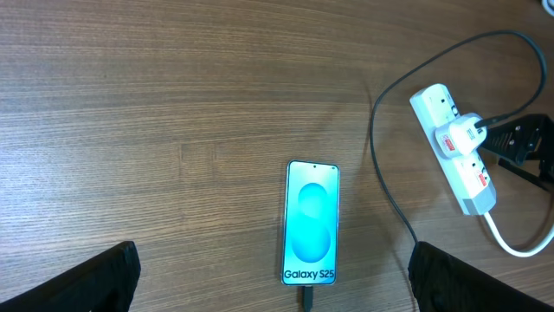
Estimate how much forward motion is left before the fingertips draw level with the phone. 18.7 cm.
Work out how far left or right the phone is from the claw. Right by 3.9 cm.
